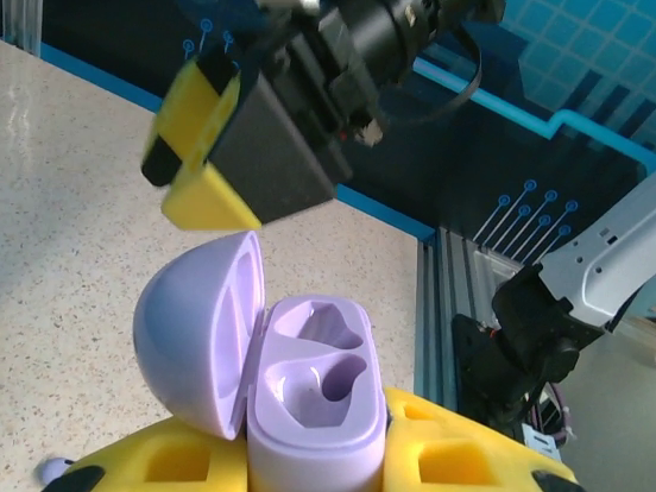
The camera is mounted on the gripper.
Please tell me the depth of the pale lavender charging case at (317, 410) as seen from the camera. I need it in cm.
About 6.8 cm
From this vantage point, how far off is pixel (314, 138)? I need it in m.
About 0.187 m
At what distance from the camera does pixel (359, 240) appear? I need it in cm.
About 64.0 cm
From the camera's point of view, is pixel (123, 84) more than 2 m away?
No
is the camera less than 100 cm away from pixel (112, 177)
Yes
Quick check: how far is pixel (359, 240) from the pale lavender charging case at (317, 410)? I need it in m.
About 0.574 m
